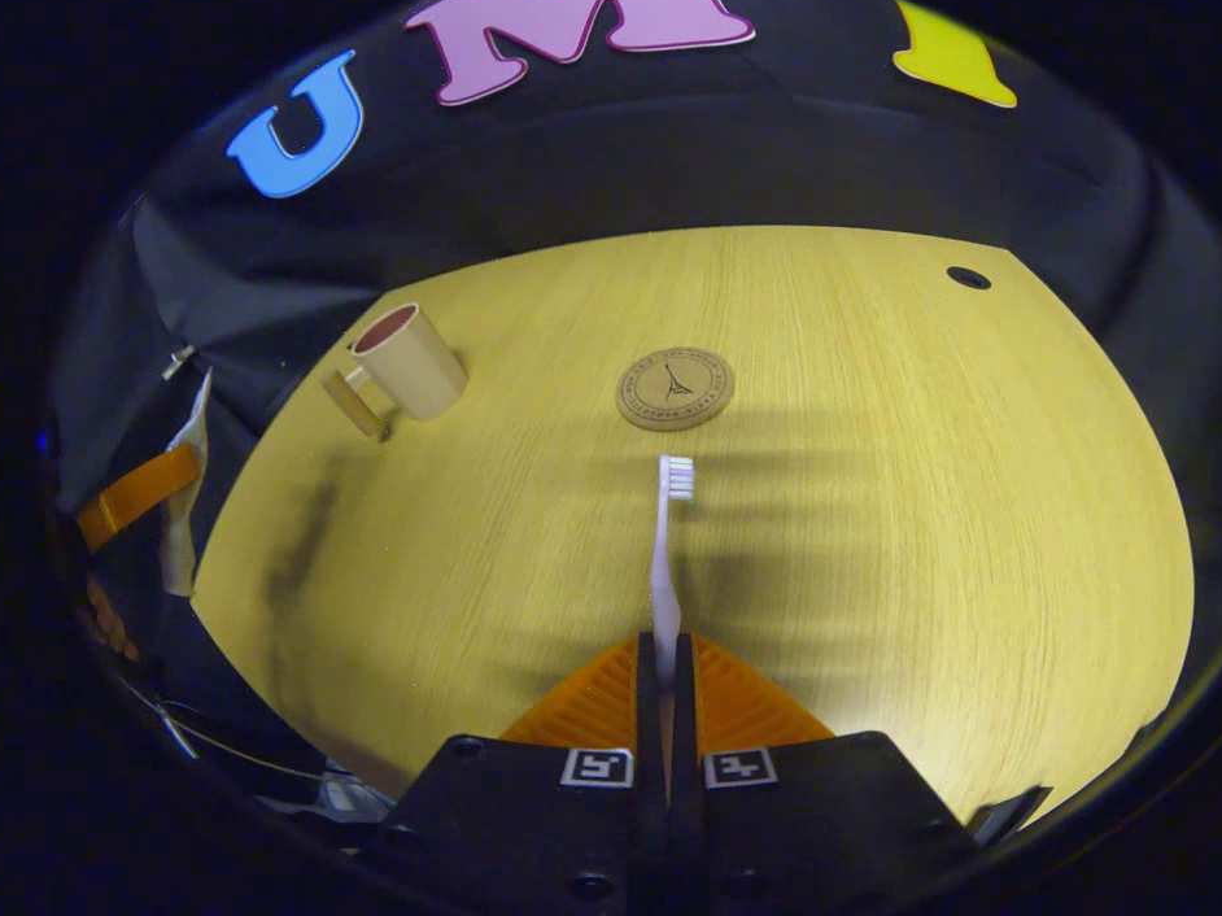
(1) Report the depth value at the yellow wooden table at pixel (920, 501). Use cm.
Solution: Around 23.0 centimetres.
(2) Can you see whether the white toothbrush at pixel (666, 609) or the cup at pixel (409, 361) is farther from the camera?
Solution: It would be the cup.
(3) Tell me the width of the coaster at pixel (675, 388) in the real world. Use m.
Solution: Somewhere near 0.094 metres.
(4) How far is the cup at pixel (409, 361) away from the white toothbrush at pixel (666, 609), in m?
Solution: 0.319 metres or so.
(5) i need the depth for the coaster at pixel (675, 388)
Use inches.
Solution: Close to 13.0 inches.
